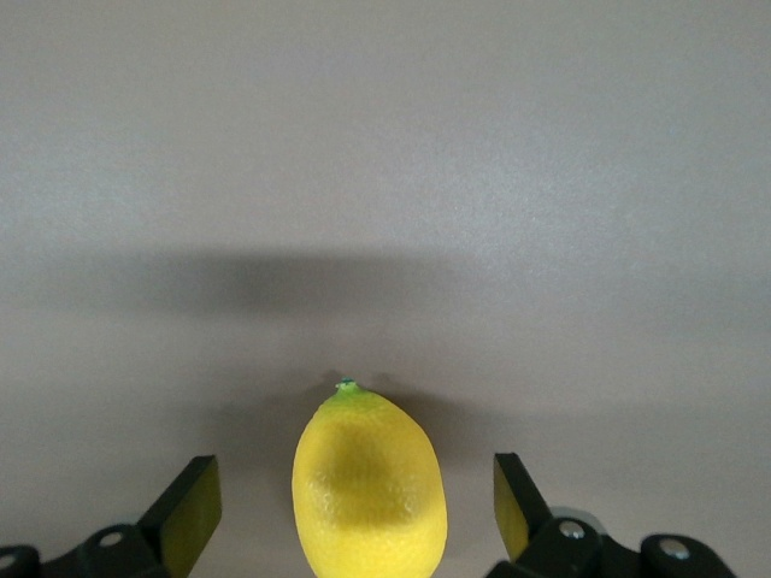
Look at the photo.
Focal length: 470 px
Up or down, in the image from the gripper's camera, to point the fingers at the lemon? down
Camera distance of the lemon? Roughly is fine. about 0.17 m
